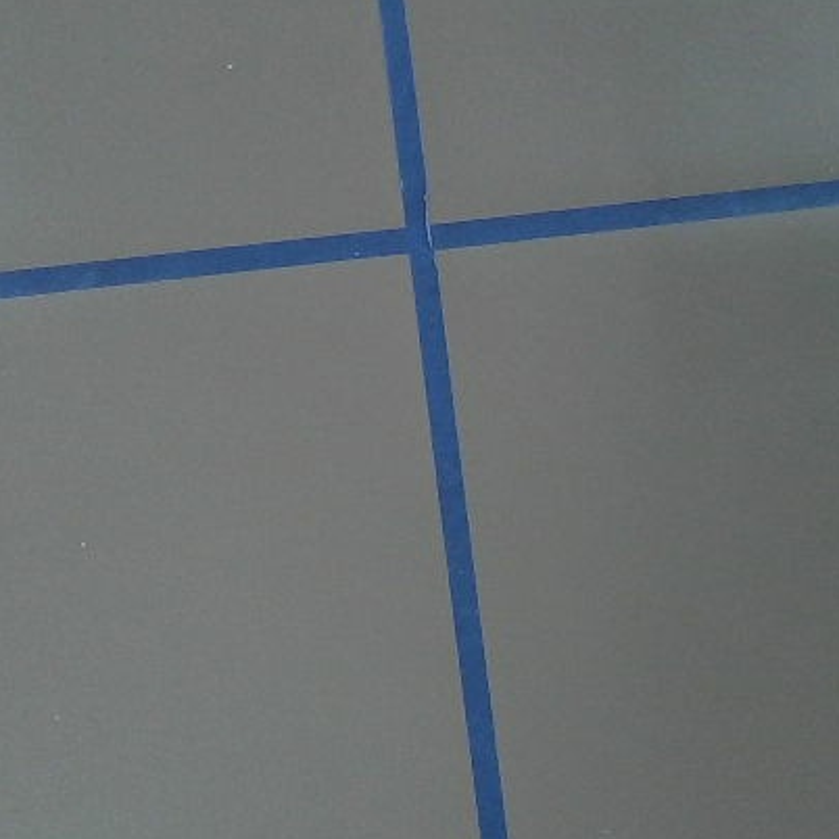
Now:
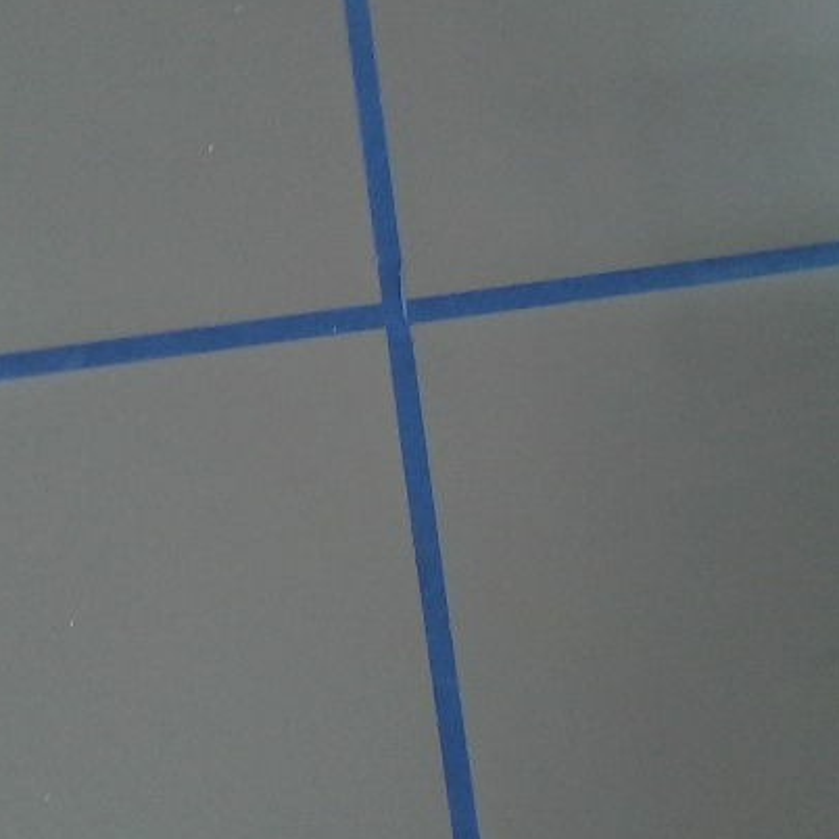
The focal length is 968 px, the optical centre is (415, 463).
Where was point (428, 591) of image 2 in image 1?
[449, 525]
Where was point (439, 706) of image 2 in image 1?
[458, 643]
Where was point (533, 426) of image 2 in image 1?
[559, 358]
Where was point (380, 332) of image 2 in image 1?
[404, 258]
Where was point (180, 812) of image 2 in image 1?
[189, 748]
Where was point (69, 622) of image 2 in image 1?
[77, 551]
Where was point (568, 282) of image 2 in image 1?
[598, 211]
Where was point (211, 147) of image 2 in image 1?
[232, 63]
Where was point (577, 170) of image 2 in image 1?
[609, 95]
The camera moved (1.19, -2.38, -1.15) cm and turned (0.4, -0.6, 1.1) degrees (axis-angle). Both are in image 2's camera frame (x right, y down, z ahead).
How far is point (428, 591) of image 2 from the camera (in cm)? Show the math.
Same point in image 1: (449, 525)
Lens distortion: small
With the camera's turn undone = (449, 525) rotated by (-0.4, 0.6, -1.1) degrees = (460, 531)
Parallax in y = 531 − 591 = -60 px
Pixels from centre = 531 − 463 = 68 px
Depth = (focal length × move down − pixels from centre × move ahead) / parallax = (968 × (-2.38) − 68 × (-1.15)) / (-60) = (-2303.84 − (-78.2)) / (-60) = -2225.64 / (-60) = 37.1 cm
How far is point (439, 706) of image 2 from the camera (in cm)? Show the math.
Same point in image 1: (458, 643)
Lens distortion: small
With the camera's turn undone = (458, 643) rotated by (-0.4, 0.6, -1.1) degrees = (472, 649)
Parallax in y = 649 − 706 = -57 px
Pixels from centre = 649 − 463 = 186 px
Depth = (focal length × move down − pixels from centre × move ahead) / parallax = (968 × (-2.38) − 186 × (-1.15)) / (-57) = (-2303.84 − (-213.9)) / (-57) = -2089.94 / (-57) = 36.7 cm
